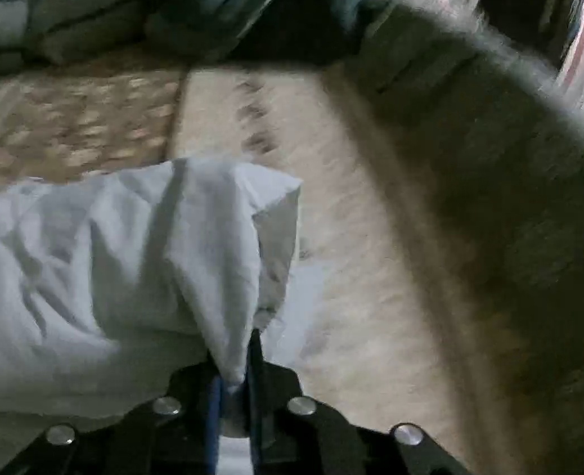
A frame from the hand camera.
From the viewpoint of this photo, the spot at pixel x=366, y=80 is 71 cm away.
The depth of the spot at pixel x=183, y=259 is 10 cm.
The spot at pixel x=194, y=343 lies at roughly 11 cm from the camera.
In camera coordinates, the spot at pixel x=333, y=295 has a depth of 36 cm.
